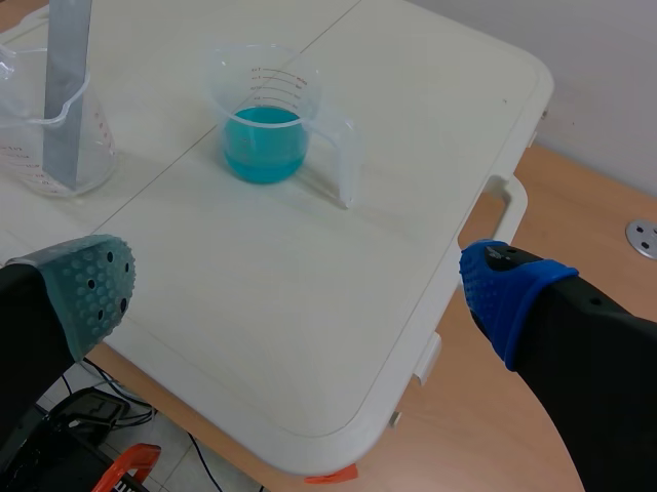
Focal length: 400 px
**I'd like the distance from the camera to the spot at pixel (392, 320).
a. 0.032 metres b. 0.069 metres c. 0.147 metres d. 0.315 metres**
d. 0.315 metres

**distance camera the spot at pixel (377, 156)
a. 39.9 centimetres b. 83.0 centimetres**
a. 39.9 centimetres

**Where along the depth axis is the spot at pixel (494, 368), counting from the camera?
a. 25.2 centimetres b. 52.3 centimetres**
b. 52.3 centimetres

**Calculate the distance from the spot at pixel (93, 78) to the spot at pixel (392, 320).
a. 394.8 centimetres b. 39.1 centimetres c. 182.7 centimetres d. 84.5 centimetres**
b. 39.1 centimetres

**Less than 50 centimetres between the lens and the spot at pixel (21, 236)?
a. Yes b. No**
a. Yes

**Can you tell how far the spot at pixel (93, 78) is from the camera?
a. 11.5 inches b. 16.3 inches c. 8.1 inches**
b. 16.3 inches

